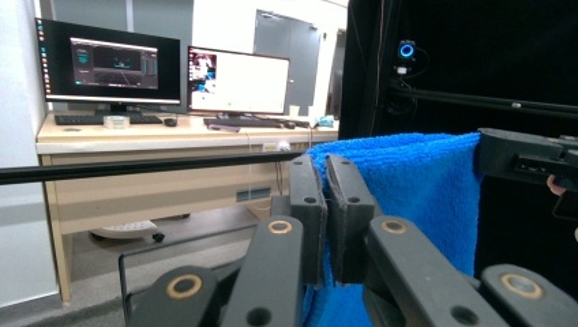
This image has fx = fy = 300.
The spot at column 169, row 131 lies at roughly 1.36 meters from the camera.
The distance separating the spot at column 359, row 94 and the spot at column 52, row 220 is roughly 1.44 meters.
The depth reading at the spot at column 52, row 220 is 1.15 meters.
